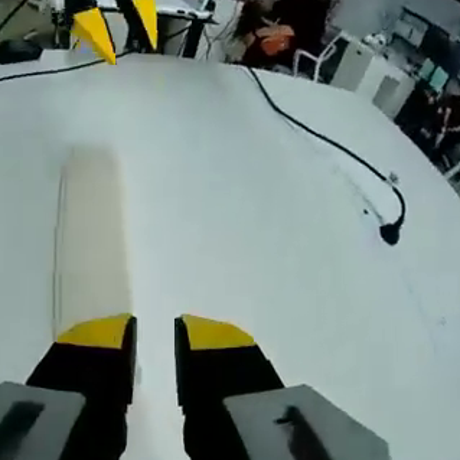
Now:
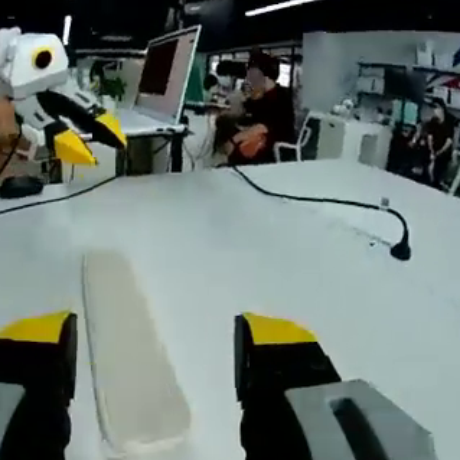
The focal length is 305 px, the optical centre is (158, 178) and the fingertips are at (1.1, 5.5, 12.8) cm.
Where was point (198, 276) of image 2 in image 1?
[184, 197]
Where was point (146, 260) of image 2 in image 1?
[135, 165]
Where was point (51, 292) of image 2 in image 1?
[30, 191]
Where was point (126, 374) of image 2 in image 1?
[87, 300]
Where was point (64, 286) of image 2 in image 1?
[43, 185]
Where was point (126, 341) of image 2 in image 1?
[94, 262]
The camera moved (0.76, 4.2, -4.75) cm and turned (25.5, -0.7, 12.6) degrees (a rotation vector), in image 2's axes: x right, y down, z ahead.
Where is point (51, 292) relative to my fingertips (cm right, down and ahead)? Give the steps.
In image 1: (30, 191)
Lens distortion: too large to triangulate
Depth by eye ≈ 30.9 cm
Right of the camera ≈ -12.0 cm
Down from the camera ≈ 12.6 cm
Offset = (right, down, depth) − fingertips = (-12.0, 12.6, 30.9) − (1.1, 5.5, 12.8) = (-13.1, 7.1, 18.1) cm
Between the fingers? no
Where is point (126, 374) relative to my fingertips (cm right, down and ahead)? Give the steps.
In image 1: (87, 300)
Lens distortion: too large to triangulate
Depth by eye ≈ 20.9 cm
Right of the camera ≈ -2.6 cm
Down from the camera ≈ 15.8 cm
Offset = (right, down, depth) − fingertips = (-2.6, 15.8, 20.9) − (1.1, 5.5, 12.8) = (-3.7, 10.3, 8.1) cm
Between the fingers? no
